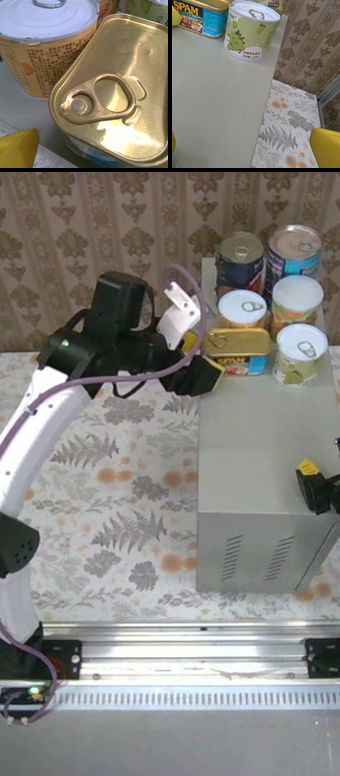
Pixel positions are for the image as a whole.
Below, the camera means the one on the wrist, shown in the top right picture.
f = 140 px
1. How much do the fingers need to go left or right to get in line with the green can at pixel (250, 31)?
1.2 cm to the right.
2. What forward distance along the gripper's axis separates the fingertips from the green can at pixel (250, 31)?
12.0 cm.
3. up or down in the picture so the gripper points at the green can at pixel (250, 31)
Up.
